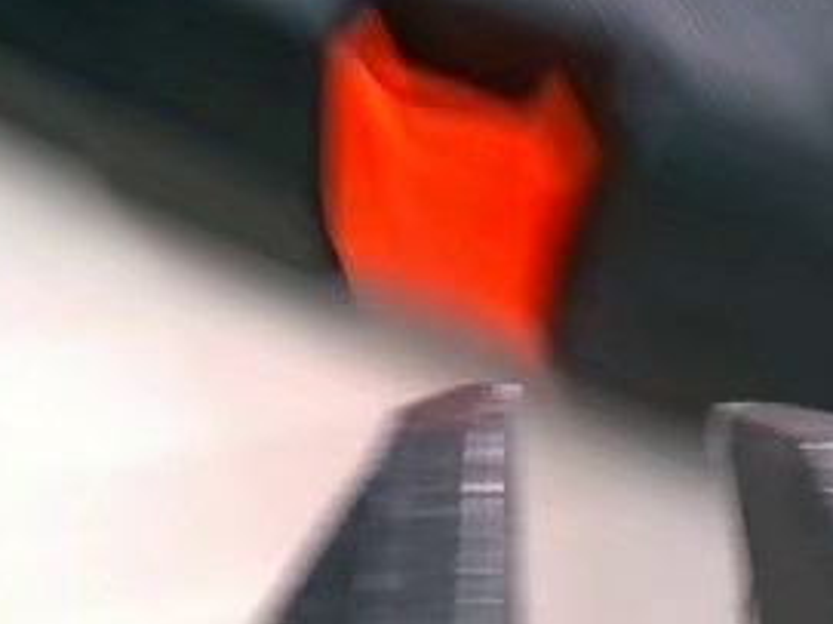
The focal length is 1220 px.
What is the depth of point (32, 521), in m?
0.158
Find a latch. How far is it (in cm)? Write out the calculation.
Location: (453, 173)
Opposite edges: (320, 142), (576, 229)
Size in the image = √((576 - 320)² + (229 - 142)²) = 270 px
Actual size ≈ 3.4 cm
Distance = focal length · actual size / size in the image = 1220 · 3.4 / 270 = 15.4 cm
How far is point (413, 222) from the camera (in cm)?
15.2
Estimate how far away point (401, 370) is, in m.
0.177
